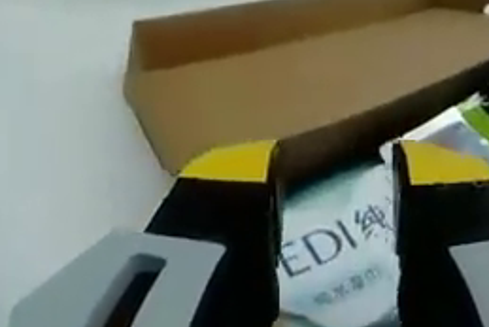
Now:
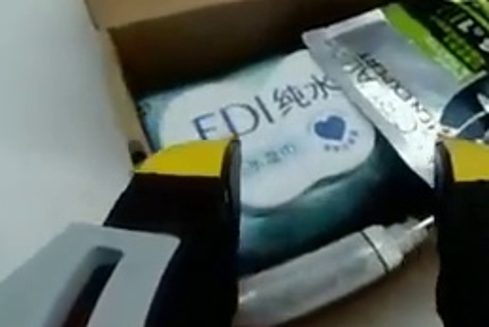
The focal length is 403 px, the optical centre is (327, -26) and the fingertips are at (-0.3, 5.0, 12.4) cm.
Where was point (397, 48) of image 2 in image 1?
[473, 150]
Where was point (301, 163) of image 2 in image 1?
[385, 286]
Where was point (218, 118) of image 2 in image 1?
[299, 246]
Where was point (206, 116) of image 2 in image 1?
[287, 245]
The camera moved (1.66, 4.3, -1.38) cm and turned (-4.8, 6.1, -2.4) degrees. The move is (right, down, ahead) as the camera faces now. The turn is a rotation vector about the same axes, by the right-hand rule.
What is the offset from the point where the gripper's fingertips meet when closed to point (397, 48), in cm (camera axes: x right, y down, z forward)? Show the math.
In image 1: (473, 150)
Lens distortion: too large to triangulate
Depth ≈ 23.2 cm
Right of the camera ≈ 4.1 cm
Down from the camera ≈ 4.4 cm
Offset = (right, down, depth) - fingertips = (4.1, 4.4, 23.2) - (-0.3, 5.0, 12.4) = (4.4, -0.6, 10.8) cm
Would closing now pinch that exact spot? no
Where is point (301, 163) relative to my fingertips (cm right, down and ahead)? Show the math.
In image 1: (385, 286)
Lens distortion: too large to triangulate
Depth ≈ 16.5 cm
Right of the camera ≈ -1.2 cm
Down from the camera ≈ 8.4 cm
Offset = (right, down, depth) - fingertips = (-1.2, 8.4, 16.5) - (-0.3, 5.0, 12.4) = (-0.9, 3.4, 4.1) cm
Would closing now pinch that exact spot? no
